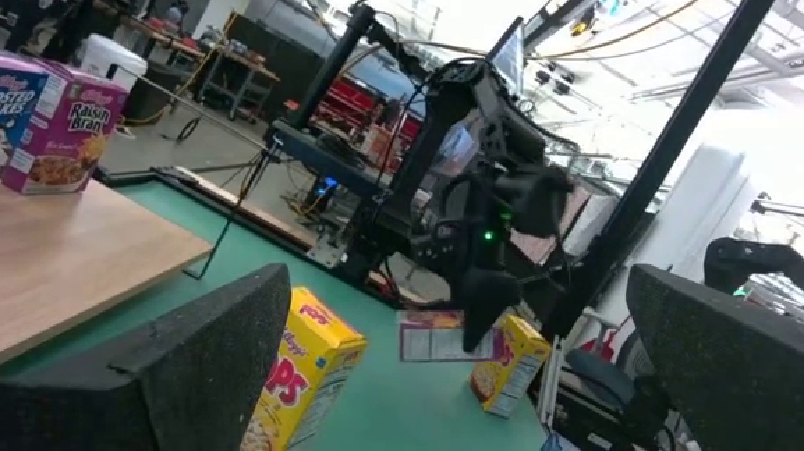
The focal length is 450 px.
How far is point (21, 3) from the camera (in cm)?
287.5
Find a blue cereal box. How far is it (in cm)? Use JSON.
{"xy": [9, 80], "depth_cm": 34.9}
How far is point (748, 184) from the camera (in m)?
3.163
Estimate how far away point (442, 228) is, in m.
0.511
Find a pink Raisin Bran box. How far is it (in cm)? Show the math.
Location: (74, 121)
Endpoints: (44, 192), (87, 74)
Apparent size = sqrt((87 - 44)**2 + (192 - 74)**2) = 126 px
Real size ~ 12.5 cm
Distance = focal length * real size / apparent size = 450 * 12.5 / 126 = 44.6 cm
